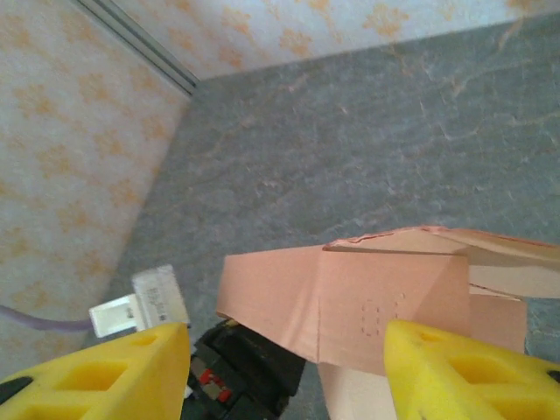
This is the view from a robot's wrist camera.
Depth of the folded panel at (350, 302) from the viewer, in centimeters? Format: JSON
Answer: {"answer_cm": 11.1}
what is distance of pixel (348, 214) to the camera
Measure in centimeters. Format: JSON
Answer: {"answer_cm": 39.0}
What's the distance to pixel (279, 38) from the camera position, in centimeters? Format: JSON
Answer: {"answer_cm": 51.5}
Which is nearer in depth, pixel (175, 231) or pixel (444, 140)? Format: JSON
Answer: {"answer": "pixel (444, 140)"}
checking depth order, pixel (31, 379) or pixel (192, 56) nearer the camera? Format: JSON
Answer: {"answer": "pixel (31, 379)"}
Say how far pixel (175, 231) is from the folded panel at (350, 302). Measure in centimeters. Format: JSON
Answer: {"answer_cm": 48.7}
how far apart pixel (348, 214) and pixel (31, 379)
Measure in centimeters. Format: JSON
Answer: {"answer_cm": 34.8}
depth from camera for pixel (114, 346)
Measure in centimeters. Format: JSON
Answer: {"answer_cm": 7.6}
